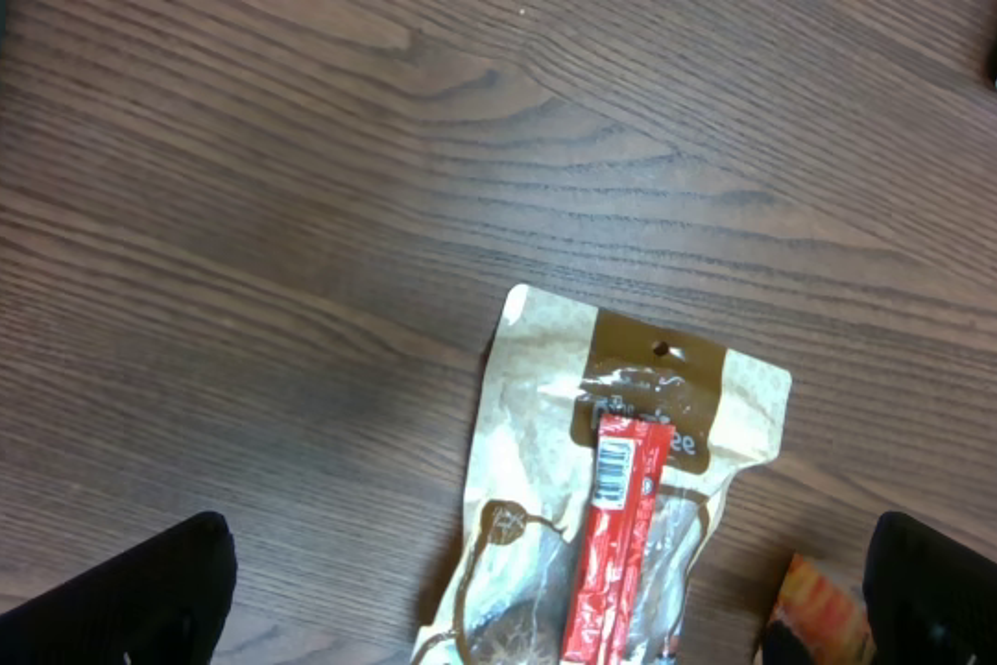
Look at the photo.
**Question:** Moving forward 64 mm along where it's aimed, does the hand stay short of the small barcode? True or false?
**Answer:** true

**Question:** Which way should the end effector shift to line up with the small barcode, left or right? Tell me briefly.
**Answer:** right

